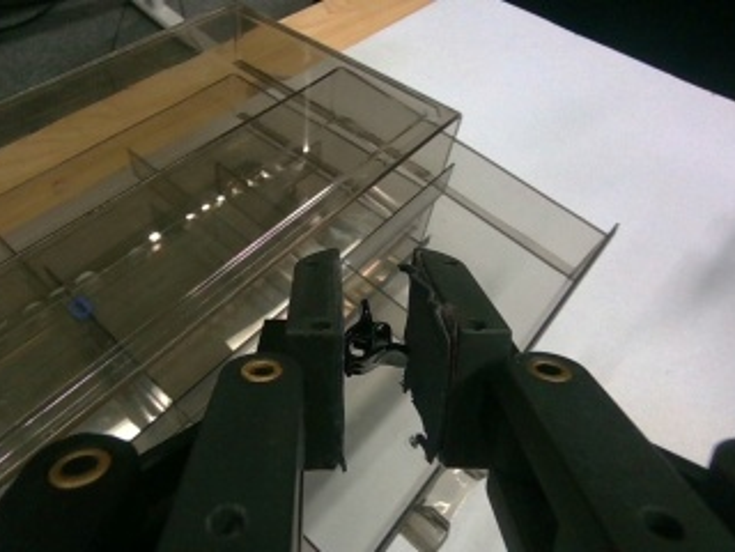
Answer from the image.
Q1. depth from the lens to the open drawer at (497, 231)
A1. 0.218m

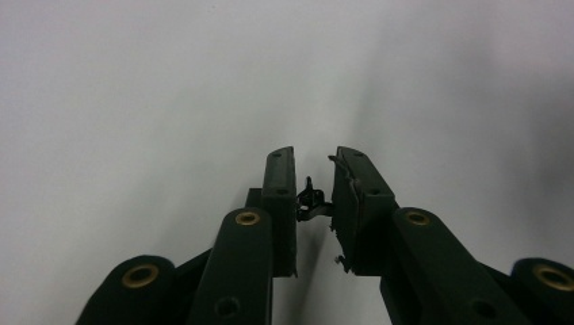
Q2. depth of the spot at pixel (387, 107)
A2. 0.159m

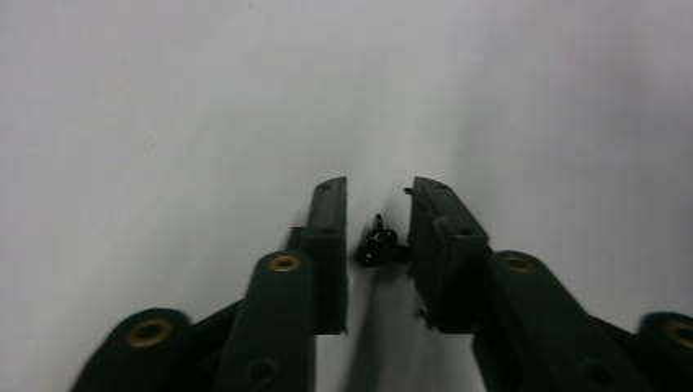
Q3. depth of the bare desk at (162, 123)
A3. 0.140m

